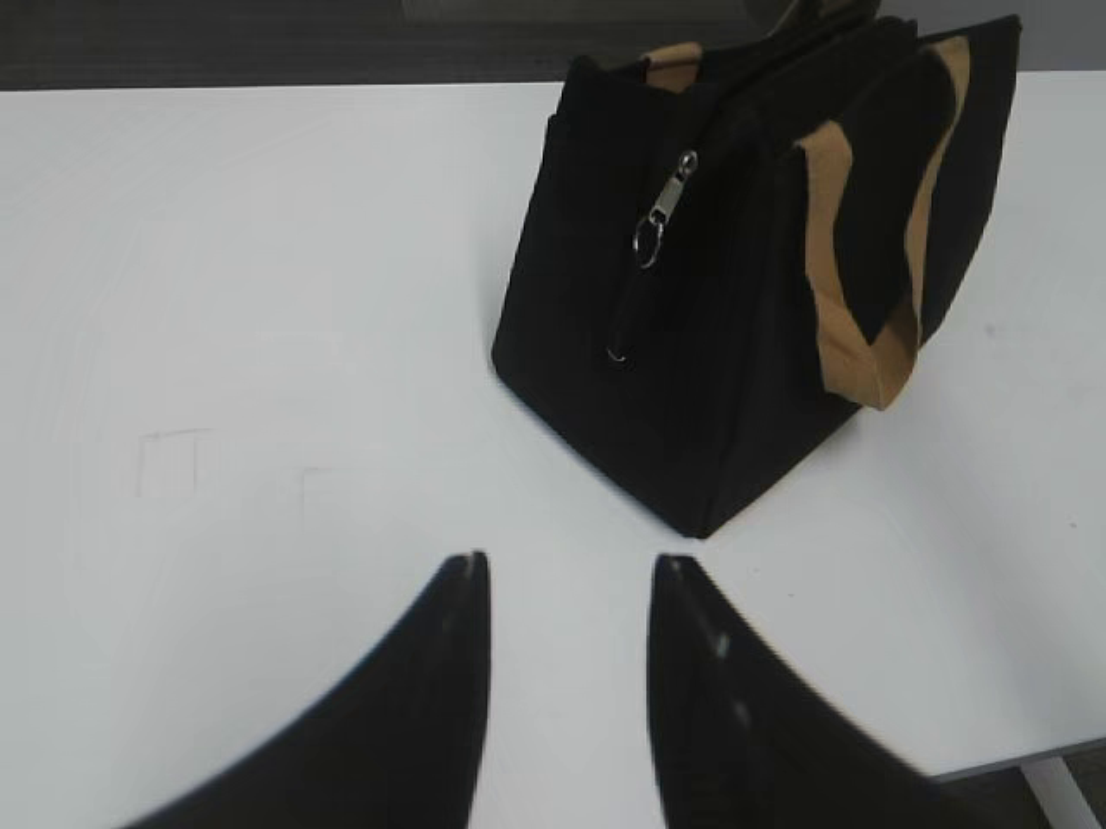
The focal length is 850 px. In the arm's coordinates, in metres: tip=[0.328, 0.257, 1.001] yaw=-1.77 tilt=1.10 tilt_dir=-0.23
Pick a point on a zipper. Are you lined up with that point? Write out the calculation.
Zipper: at (666, 211)
Where the gripper would land if lowered vertically: below the picture
Offset right in the picture ≈ 0.039 m
Offset up in the picture ≈ 0.204 m
Picture right, in the arm's axes = (cos(yaw), sin(yaw)) = (cos(-1.77), sin(-1.77)) = (-0.198, -0.980)
Picture up, in the arm's axes = (-sin(yaw), cos(yaw)) = (0.980, -0.198)
Move = offset right × picture right + offset up × picture up = 0.039 × (-0.198, -0.980) + 0.204 × (0.980, -0.198) = (0.192, -0.079) m
Target = tip + move = (0.328, 0.257) + (0.192, -0.079) = (0.520, 0.178) m
Length of the move = √(0.192² + (-0.079)²) = 0.208 m
Lined up (within 0.02 m)? 0.208 ≥ 0.02, so no
